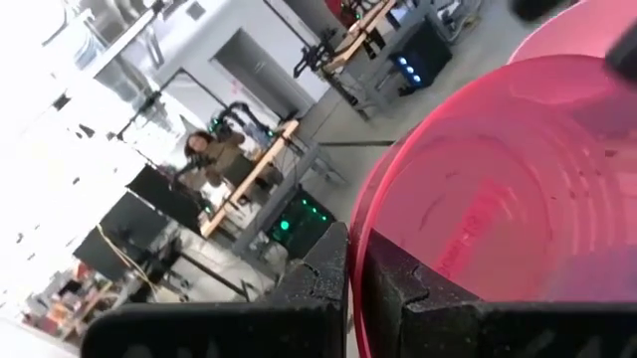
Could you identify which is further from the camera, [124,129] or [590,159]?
[124,129]

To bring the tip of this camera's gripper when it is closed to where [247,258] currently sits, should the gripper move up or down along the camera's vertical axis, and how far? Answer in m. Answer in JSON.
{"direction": "down", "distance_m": 0.735}

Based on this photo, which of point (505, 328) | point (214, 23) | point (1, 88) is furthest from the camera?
point (214, 23)

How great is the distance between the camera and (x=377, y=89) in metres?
3.739

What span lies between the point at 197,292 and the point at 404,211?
417.0 centimetres

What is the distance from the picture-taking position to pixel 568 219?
0.135 m

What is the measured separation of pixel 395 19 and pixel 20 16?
11.906ft

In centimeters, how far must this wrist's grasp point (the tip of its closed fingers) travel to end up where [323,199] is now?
354.6

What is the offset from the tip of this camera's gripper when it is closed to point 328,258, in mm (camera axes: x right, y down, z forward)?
(-8, -1, -32)

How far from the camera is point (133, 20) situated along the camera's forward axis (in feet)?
11.034

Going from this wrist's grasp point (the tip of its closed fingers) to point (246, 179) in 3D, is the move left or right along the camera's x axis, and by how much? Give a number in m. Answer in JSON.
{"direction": "left", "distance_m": 0.705}

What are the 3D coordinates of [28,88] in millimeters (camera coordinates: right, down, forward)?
(-2709, -871, 2945)

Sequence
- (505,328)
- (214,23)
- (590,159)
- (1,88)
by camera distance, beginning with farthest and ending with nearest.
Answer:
1. (214,23)
2. (1,88)
3. (590,159)
4. (505,328)

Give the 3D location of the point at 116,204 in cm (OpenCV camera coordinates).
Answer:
(-193.4, 21.0, 302.1)

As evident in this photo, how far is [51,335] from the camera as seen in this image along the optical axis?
3.273m

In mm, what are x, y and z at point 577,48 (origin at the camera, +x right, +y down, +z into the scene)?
(291, -152, 362)

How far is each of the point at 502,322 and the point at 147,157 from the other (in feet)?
13.882

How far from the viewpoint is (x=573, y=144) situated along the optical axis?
12.8 cm

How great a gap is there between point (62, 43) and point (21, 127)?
885 millimetres

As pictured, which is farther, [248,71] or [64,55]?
[248,71]

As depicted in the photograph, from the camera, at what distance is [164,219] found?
10.276ft

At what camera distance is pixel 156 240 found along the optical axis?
305.5cm

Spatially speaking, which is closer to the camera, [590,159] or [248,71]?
[590,159]

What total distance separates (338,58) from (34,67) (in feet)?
9.384

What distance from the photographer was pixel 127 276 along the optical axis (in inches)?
114.57

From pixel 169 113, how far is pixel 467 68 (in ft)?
10.907

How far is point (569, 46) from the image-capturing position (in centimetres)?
36.6
